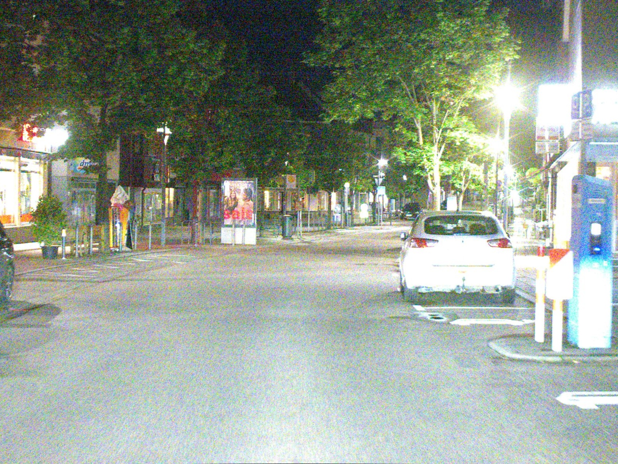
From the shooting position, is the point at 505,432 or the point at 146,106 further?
the point at 146,106

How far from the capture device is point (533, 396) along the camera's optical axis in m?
10.8

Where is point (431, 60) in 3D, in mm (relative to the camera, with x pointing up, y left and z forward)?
(4961, -3558, 38497)

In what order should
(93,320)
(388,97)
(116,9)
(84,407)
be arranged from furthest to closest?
(116,9)
(388,97)
(93,320)
(84,407)

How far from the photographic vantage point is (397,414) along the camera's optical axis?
32.1ft

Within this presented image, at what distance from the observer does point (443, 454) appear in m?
8.26

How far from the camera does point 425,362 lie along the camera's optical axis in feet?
42.6

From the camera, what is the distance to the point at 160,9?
122ft

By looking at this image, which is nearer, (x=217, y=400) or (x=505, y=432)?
(x=505, y=432)

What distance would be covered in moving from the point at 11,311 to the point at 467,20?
746 inches

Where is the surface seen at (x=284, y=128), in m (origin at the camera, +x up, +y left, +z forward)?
(4.96, 1.16, 63.75)

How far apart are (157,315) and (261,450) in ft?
34.0

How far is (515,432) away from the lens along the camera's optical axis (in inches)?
353

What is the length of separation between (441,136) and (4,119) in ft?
42.0

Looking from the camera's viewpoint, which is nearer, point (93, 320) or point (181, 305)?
point (93, 320)

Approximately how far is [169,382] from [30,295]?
11.4 meters

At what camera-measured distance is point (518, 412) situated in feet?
32.4

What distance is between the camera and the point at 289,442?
8.64 metres

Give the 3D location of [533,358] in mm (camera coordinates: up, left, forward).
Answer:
(-1233, -2197, 13010)

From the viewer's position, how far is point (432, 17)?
37.1 metres

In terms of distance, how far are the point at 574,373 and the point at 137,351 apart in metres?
4.73

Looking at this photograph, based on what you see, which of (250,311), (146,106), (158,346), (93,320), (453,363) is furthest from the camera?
(146,106)

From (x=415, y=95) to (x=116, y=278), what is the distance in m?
14.9
